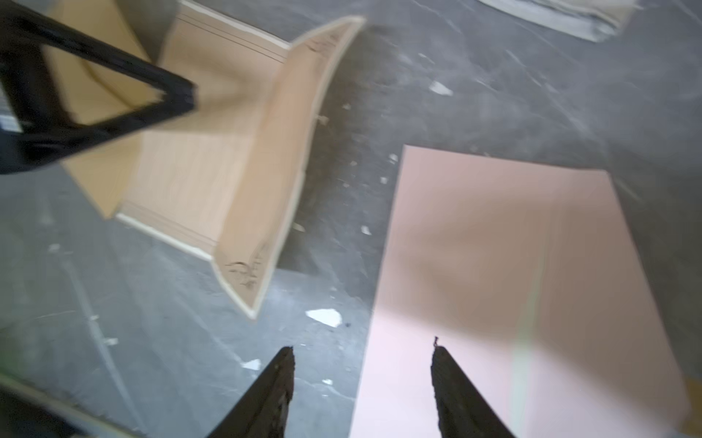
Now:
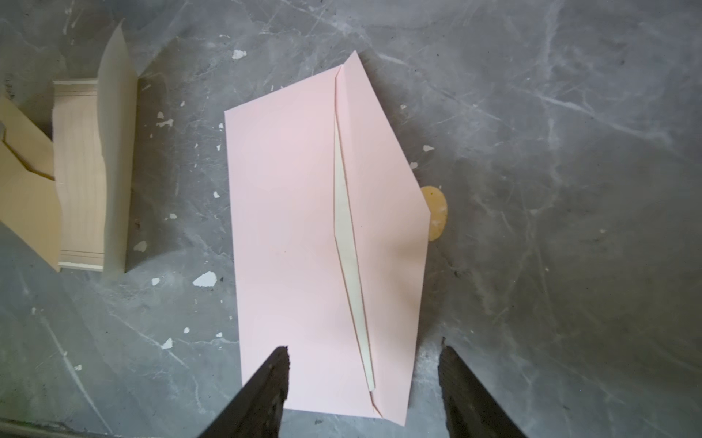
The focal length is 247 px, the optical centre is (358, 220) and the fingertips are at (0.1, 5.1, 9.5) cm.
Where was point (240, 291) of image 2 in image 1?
[372, 348]
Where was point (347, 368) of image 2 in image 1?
out of view
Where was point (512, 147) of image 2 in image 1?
out of view
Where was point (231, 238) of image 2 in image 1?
[374, 287]
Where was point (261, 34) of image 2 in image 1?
[476, 82]
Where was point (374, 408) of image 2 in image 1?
out of view
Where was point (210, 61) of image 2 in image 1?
[399, 78]
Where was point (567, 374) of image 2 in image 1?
out of view
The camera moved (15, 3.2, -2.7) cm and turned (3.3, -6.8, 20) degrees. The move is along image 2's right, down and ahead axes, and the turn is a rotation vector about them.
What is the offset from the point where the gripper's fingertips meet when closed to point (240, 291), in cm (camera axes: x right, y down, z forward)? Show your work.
In image 1: (372, 348)
Lens distortion: small
With the camera's turn undone = (372, 348) rotated by (-3.3, 6.8, -20) degrees = (450, 351)
Shift in x = 450 - 240 = 210 px
Pixels from centre = 450 - 358 = 92 px
Depth = (focal length * move right - pixels from centre * move ahead) / shift = (247 * 15 - 92 * (-2.7)) / 210 = (3705 - (-248.4)) / 210 = 3953.4 / 210 = 18.8 cm
Right of the camera ~ -9.0 cm
Down from the camera ~ 5.1 cm
Offset = (right, down, depth) - fingertips = (-9.0, 5.1, 18.8) - (0.1, 5.1, 9.5) = (-9.1, 0.0, 9.3) cm
Would closing now pinch that exact spot? no
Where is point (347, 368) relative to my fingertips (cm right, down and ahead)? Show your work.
In image 1: out of view, so can't triangulate
Depth by eye ~ 16.1 cm
Right of the camera ~ -0.8 cm
Down from the camera ~ 9.0 cm
Offset = (right, down, depth) - fingertips = (-0.8, 9.0, 16.1) - (0.1, 5.1, 9.5) = (-0.9, 3.9, 6.6) cm
Would closing now pinch that exact spot? no
